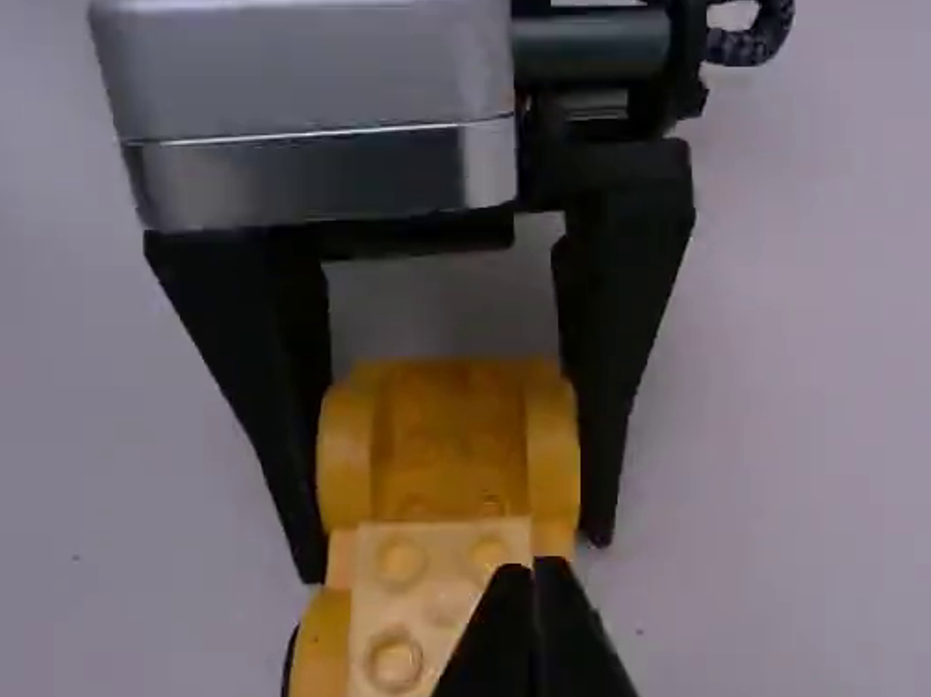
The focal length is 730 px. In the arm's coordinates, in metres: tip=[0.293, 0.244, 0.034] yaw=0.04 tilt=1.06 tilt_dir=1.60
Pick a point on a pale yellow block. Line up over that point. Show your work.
Pale yellow block: at (401, 625)
Going straight down, the gripper lands at: (532, 695)
Offset right in the picture ≈ -0.024 m
Offset up in the picture ≈ 0.007 m
Picture right, in the arm's axes = (cos(yaw), sin(yaw)) = (cos(0.04), sin(0.04)) = (0.999, 0.040)
Picture up, in the arm's axes = (-sin(yaw), cos(yaw)) = (-0.040, 0.999)
Move = offset right · picture right + offset up · picture up = -0.024 · (0.999, 0.040) + 0.007 · (-0.040, 0.999) = (-0.024, 0.006) m
Goal = tip + move = (0.293, 0.244) + (-0.024, 0.006) = (0.269, 0.250) m
Distance to move = √((-0.024)² + 0.006²) = 0.025 m
Already lined up (within 0.02 m)? 0.025 ≥ 0.02, so no
